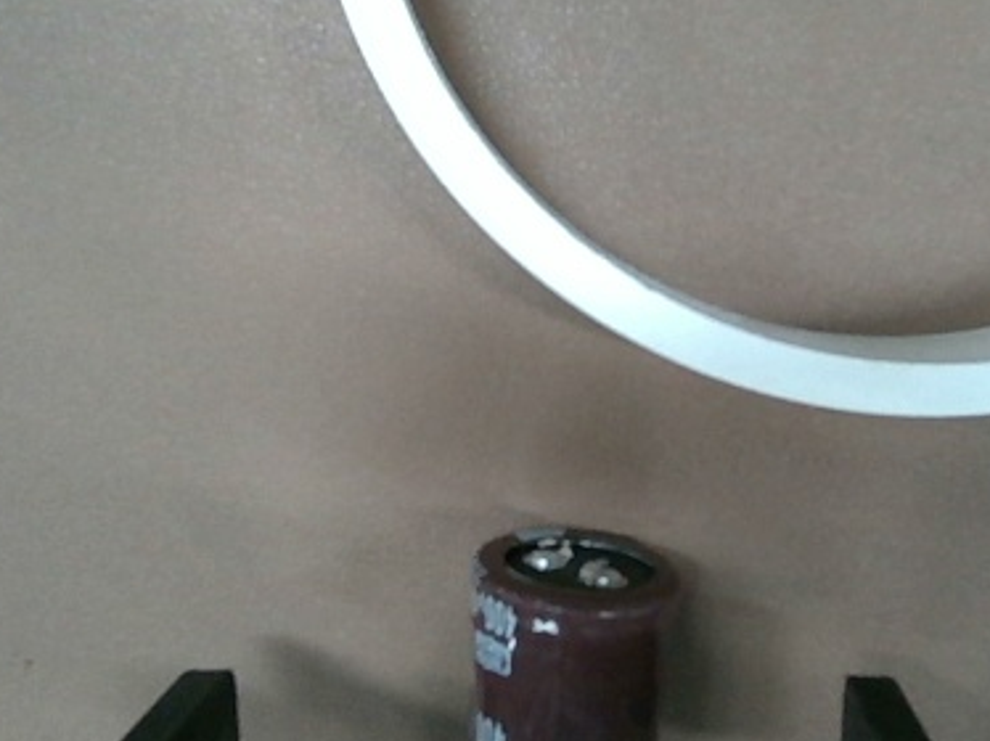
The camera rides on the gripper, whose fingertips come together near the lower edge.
Question: Is 5.9 cm more than the distance from the fingertips to the dark electrolytic capacitor at x=575, y=604? Return a boolean.
Answer: true

